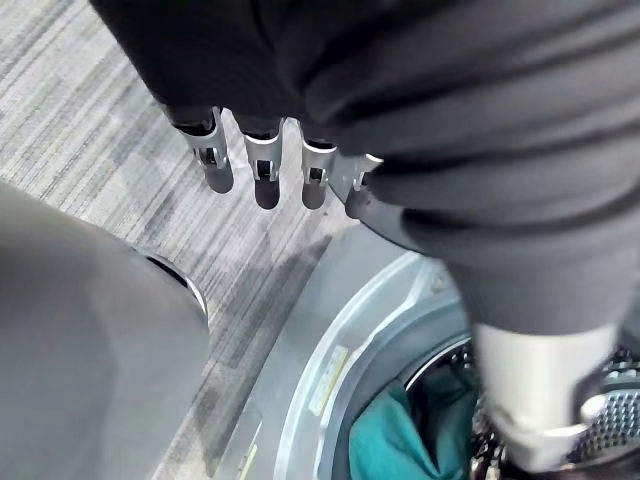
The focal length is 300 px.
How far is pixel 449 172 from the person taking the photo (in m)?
0.06

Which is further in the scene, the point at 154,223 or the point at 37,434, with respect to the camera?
the point at 154,223

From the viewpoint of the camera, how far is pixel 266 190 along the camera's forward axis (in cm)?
19.9

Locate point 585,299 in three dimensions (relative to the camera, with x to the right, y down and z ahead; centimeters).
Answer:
(6.7, 1.3, 7.9)

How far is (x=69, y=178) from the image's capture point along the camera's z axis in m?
0.57

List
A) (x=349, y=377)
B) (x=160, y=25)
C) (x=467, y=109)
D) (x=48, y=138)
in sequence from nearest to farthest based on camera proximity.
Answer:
(x=467, y=109)
(x=160, y=25)
(x=349, y=377)
(x=48, y=138)

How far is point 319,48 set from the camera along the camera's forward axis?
60mm

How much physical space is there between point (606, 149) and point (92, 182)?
28.78 inches

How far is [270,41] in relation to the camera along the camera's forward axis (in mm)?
66

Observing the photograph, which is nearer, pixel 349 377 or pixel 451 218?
pixel 451 218

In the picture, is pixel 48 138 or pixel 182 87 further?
pixel 48 138

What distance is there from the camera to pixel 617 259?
6.7 cm

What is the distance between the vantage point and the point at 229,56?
0.07 metres

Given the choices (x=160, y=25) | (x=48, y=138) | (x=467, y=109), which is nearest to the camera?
(x=467, y=109)

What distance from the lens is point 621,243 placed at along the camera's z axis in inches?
2.42

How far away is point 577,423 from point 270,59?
0.18 metres

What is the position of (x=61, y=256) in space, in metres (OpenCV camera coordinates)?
(-0.140, 0.003, 0.160)

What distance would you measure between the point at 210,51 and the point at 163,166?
0.62 metres

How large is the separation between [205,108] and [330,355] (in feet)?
0.98

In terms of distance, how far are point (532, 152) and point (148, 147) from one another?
0.69 meters

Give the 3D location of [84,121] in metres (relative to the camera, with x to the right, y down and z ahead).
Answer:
(-0.464, -0.245, 0.578)

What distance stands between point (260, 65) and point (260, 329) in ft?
1.98

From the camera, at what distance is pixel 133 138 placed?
592 mm
